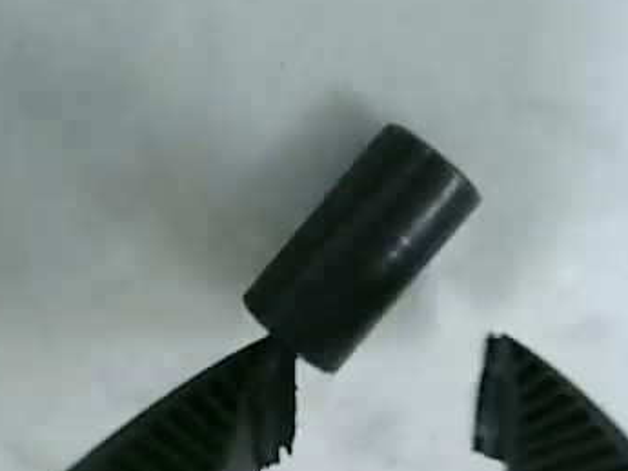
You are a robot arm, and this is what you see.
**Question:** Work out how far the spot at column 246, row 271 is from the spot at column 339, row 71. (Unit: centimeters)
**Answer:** 3.3 cm

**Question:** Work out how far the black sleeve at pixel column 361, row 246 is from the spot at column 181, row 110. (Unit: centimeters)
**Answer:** 3.3 cm

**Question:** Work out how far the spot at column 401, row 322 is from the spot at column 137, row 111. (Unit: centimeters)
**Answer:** 5.2 cm

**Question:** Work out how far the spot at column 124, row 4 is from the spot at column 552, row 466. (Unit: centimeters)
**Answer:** 8.2 cm

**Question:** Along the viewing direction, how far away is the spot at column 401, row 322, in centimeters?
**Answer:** 13.0 cm

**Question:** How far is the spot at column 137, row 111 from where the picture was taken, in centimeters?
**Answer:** 11.8 cm

